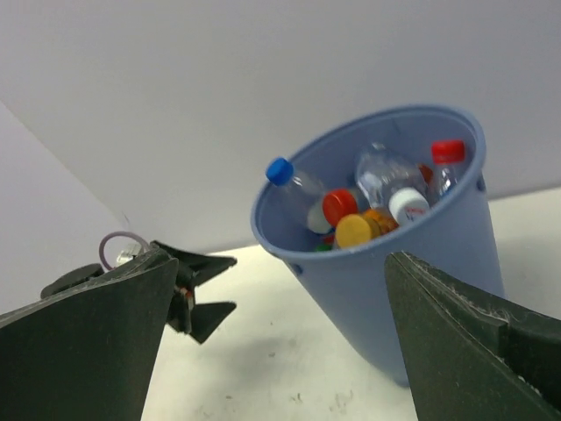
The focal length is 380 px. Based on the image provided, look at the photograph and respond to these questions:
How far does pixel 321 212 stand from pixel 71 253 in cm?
67.7

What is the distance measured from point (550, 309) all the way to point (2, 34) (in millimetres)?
996

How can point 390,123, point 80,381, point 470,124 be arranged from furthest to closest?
point 390,123
point 470,124
point 80,381

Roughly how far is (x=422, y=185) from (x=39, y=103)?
0.805 meters

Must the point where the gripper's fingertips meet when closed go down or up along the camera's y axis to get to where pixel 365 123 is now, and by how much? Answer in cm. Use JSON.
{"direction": "up", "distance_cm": 12.8}

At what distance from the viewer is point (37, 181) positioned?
2.758 feet

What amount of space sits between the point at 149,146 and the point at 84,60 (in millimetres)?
194

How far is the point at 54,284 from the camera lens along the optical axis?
0.441m

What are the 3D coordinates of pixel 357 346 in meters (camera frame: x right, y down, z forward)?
(0.089, 0.158, 0.439)

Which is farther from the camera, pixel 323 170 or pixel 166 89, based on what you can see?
pixel 166 89

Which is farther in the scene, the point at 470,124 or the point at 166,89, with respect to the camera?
the point at 166,89

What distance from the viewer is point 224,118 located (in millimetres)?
694

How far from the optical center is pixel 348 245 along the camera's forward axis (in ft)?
1.210

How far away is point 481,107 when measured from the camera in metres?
0.548

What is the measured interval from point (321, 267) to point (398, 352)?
0.153 meters

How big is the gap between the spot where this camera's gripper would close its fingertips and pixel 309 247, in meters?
0.320

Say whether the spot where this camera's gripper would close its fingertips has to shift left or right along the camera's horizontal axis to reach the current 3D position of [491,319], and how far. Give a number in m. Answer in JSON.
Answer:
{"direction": "right", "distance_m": 0.045}

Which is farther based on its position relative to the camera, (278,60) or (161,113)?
(161,113)

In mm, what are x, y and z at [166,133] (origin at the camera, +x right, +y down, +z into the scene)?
(-224, -152, 757)

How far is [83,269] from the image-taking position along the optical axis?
46.2 centimetres

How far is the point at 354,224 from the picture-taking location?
1.205ft

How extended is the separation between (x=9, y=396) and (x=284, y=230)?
1.279 ft

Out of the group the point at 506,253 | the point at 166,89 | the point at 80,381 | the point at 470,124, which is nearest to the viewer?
the point at 80,381

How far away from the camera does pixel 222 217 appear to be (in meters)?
0.875

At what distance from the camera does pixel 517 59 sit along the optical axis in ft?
1.622

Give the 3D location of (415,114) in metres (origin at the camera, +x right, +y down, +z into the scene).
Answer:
(0.154, -0.110, 0.430)

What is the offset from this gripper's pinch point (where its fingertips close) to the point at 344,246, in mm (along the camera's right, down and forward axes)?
(64, 17, 221)
